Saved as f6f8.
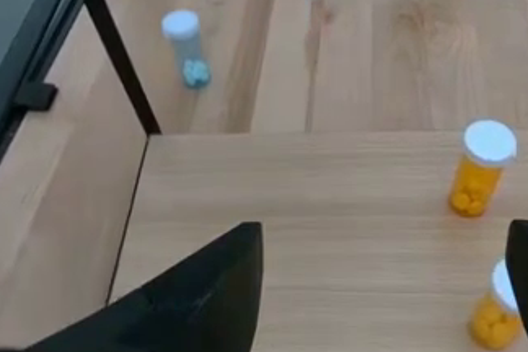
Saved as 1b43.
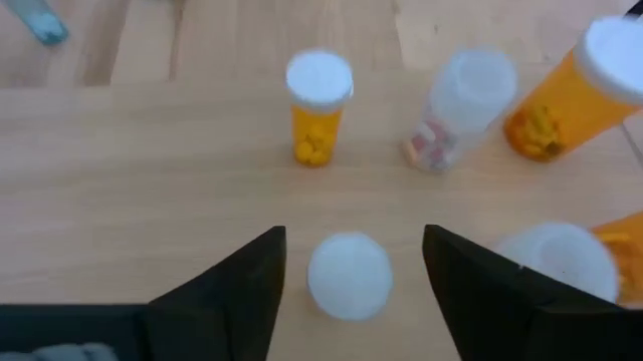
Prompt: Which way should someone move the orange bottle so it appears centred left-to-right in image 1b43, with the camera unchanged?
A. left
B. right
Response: A

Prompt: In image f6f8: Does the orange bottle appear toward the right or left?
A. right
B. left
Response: A

